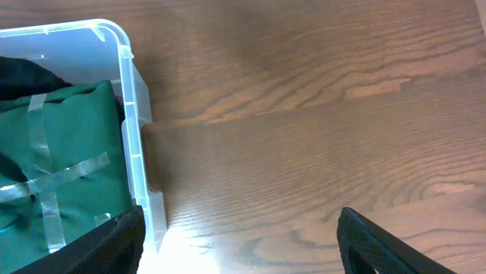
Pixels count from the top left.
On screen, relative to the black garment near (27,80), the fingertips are lower.
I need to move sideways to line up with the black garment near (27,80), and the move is 0.238 m to the left.
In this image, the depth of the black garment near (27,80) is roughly 0.271 m.
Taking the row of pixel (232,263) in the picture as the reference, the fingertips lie above it.
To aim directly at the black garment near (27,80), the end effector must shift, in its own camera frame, up.
